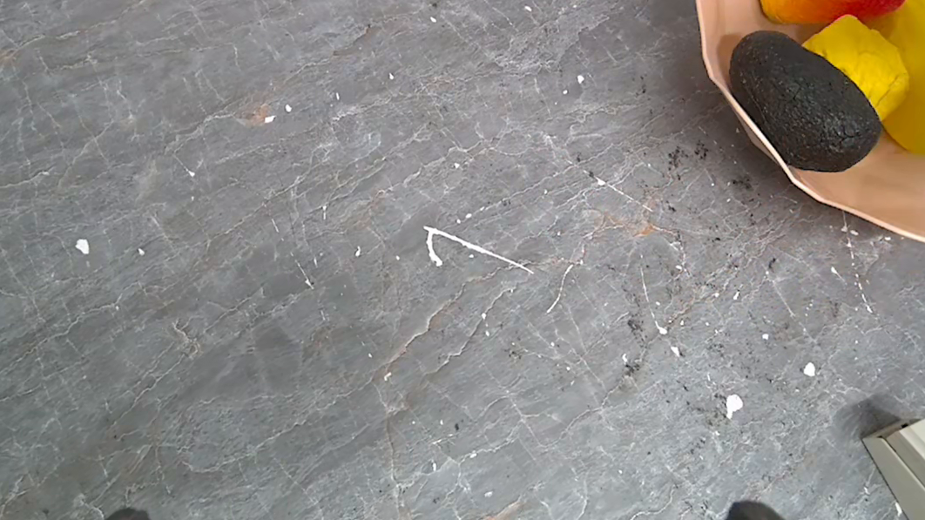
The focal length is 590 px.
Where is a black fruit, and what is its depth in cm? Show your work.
Position in the image: (803, 104)
Opposite edges: (750, 34), (853, 165)
Apparent size = √((853 − 750)² + (165 − 34)²) = 167 px
True size ≈ 9.2 cm
Distance = focal length × true size ÷ apparent size = 590 × 9.2 ÷ 167 = 32.5 cm
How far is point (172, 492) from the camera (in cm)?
29.3
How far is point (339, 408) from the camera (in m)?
0.31
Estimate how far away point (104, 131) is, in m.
0.38
